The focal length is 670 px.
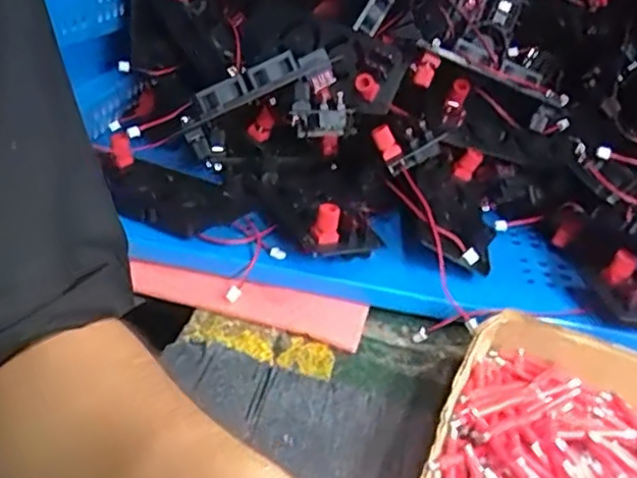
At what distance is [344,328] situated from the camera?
437 mm

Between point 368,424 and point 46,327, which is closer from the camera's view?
point 46,327

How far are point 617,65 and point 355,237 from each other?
0.933 ft

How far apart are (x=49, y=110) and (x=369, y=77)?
0.291m

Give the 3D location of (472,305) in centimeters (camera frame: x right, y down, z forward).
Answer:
(10.0, 4.3, 44.6)

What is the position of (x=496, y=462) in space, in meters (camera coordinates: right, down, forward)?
(0.082, 0.103, 0.317)

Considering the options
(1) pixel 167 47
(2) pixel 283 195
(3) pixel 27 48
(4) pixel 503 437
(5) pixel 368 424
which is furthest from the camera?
(1) pixel 167 47

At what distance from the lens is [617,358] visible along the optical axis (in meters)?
0.408

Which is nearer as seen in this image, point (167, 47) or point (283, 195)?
point (283, 195)

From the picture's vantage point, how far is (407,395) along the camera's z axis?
0.394 m

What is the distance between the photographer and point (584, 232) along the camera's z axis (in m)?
0.499

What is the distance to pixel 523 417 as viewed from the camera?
346 mm

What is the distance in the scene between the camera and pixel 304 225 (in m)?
0.475

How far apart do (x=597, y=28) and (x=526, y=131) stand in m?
0.105

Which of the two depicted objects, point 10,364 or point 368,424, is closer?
point 10,364

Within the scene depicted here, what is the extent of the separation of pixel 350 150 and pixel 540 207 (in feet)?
0.533

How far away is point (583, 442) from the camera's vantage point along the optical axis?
342 millimetres

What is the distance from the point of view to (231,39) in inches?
21.34

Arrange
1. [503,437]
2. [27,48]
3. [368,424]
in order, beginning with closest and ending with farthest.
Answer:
1. [27,48]
2. [503,437]
3. [368,424]

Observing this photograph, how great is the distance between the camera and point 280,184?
20.36 inches

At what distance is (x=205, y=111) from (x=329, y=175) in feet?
0.448

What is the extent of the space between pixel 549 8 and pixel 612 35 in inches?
2.36

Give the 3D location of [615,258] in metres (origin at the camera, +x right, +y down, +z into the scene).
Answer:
(0.197, 0.013, 0.461)
